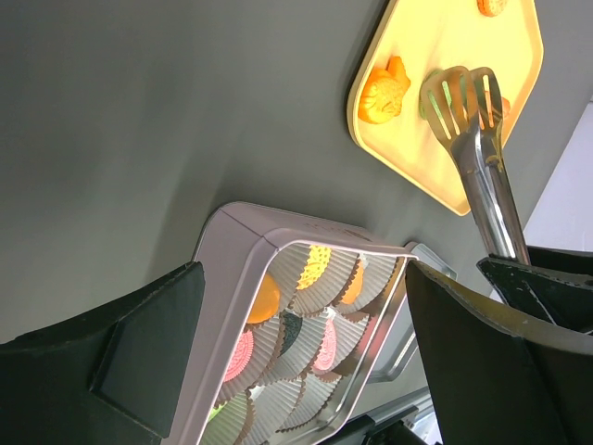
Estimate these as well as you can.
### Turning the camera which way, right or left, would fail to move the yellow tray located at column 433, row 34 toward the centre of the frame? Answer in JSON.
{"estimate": "left"}

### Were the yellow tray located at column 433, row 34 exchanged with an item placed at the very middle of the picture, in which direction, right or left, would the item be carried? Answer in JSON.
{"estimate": "right"}

